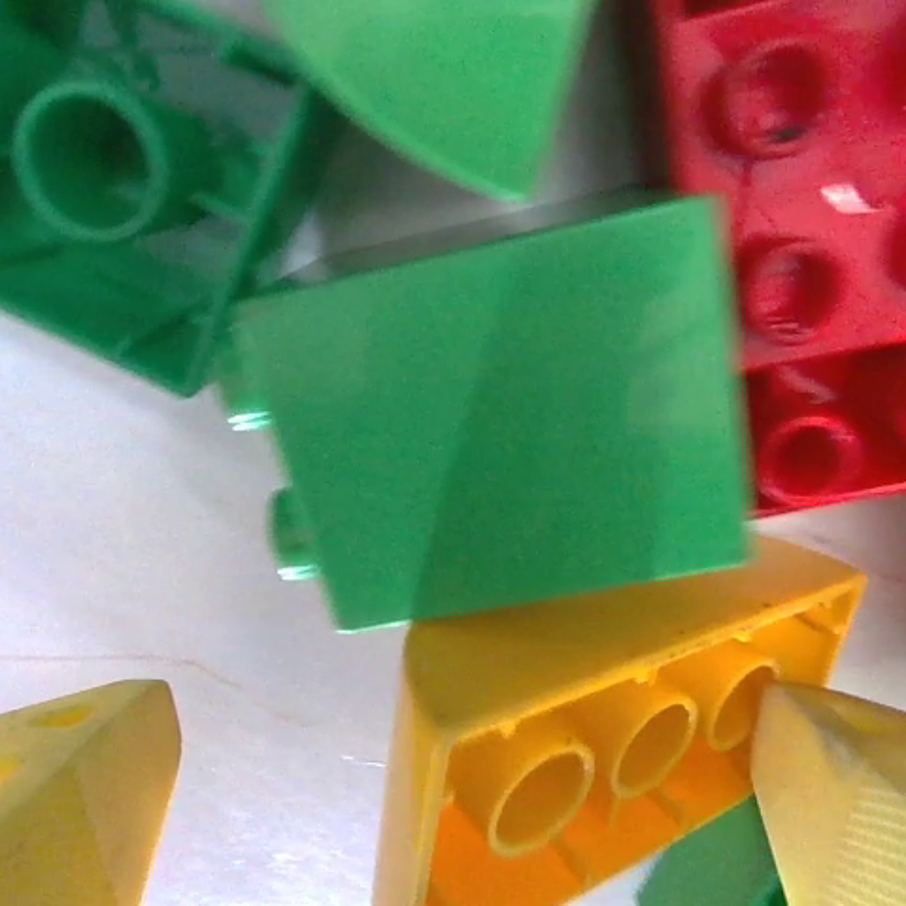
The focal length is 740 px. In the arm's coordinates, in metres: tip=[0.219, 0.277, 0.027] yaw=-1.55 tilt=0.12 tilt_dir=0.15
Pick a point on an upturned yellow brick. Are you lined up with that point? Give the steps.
Upturned yellow brick: at (610, 737)
Where the gripper would land: (465, 718)
Offset right in the picture ≈ 0.015 m
Offset up in the picture ≈ 0.012 m, ignoring height (the point only appears below the landing spot because of the viewpoint)
Picture right, in the arm's axes = (cos(yaw), sin(yaw)) = (cos(-1.55), sin(-1.55)) = (0.021, -1.000)
Picture up, in the arm's axes = (-sin(yaw), cos(yaw)) = (1.000, 0.021)
Move = offset right × picture right + offset up × picture up = 0.015 × (0.021, -1.000) + 0.012 × (1.000, 0.021) = (0.012, -0.015) m
New position = tip + move = (0.219, 0.277) + (0.012, -0.015) = (0.231, 0.262) m
Length of the move = √(0.012² + (-0.015)²) = 0.019 m
Lined up (within 0.02 m)? 0.019 < 0.02, so yes
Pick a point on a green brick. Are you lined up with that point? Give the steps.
Green brick: at (497, 406)
Where the gripper would land: (465, 718)
Offset right in the picture ≈ 0.003 m
Offset up in the picture ≈ 0.047 m
Picture right, in the arm's axes = (cos(yaw), sin(yaw)) = (cos(-1.55), sin(-1.55)) = (0.021, -1.000)
Picture up, in the arm's axes = (-sin(yaw), cos(yaw)) = (1.000, 0.021)
Move = offset right × picture right + offset up × picture up = 0.003 × (0.021, -1.000) + 0.047 × (1.000, 0.021) = (0.047, -0.002) m
New position = tip + move = (0.219, 0.277) + (0.047, -0.002) = (0.266, 0.275) m
Length of the move = √(0.047² + (-0.002)²) = 0.047 m
Lined up (within 0.02 m)? 0.047 ≥ 0.02, so no
